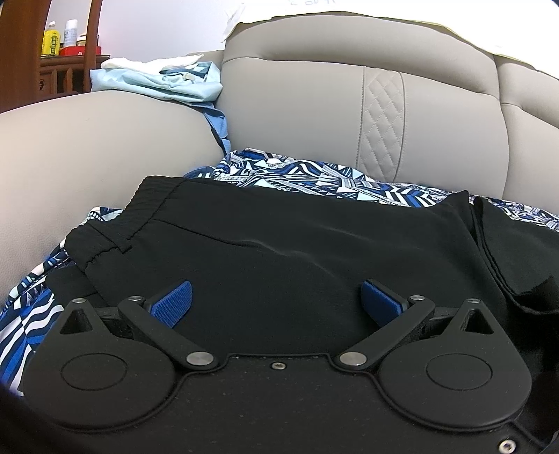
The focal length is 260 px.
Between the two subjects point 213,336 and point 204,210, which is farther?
point 204,210

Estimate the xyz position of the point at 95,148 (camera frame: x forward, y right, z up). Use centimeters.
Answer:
(24.6, -21.8, 8.7)

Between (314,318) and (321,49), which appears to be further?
(321,49)

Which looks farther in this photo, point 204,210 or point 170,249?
point 204,210

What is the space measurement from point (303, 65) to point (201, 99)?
0.22m

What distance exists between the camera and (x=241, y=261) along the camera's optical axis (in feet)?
0.54

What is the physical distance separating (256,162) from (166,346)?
0.40m

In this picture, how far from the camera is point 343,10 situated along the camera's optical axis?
0.42m

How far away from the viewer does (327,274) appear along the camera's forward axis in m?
0.15

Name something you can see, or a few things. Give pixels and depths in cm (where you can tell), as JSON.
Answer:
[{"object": "sofa backrest", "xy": [297, 111], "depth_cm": 46.6}, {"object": "blue-and-white patterned cloth", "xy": [314, 174]}, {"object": "armrest", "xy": [104, 132], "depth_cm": 26.9}]

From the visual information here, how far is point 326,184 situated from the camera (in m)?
0.35

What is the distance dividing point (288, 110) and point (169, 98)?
228mm

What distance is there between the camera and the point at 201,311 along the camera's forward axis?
0.434 feet

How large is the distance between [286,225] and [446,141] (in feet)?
1.36

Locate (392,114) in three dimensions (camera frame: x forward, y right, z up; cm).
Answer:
(42.0, 21.0, 19.9)

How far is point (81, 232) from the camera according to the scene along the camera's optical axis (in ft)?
0.52

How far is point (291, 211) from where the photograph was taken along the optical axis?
0.699 feet

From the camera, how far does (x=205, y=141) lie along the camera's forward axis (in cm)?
44.1
